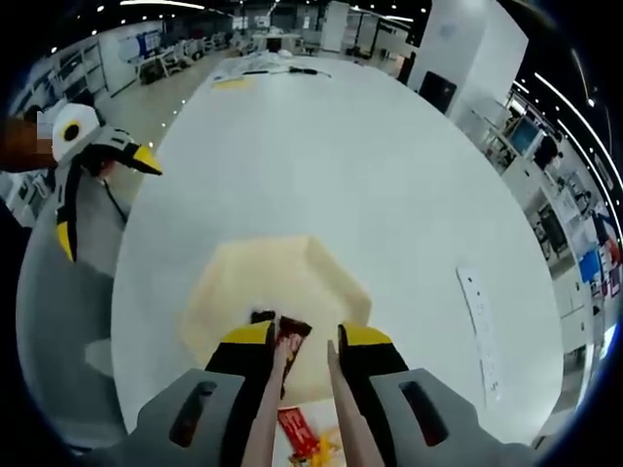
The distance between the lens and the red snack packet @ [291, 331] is 20.8 cm.
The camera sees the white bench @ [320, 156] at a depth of 40.1 cm.
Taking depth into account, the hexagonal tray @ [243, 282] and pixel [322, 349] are 12.6 cm apart.
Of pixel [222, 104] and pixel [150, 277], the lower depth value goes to pixel [150, 277].
